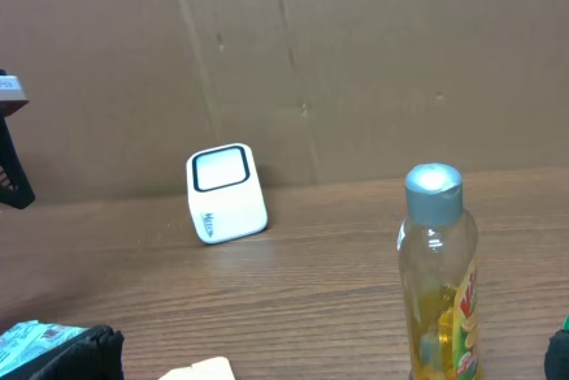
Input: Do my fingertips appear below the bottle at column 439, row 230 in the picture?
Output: Yes
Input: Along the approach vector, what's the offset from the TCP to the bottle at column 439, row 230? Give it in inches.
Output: About 5.0 in
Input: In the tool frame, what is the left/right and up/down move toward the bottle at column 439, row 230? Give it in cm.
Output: Right: 5.1 cm, then down: 4.1 cm
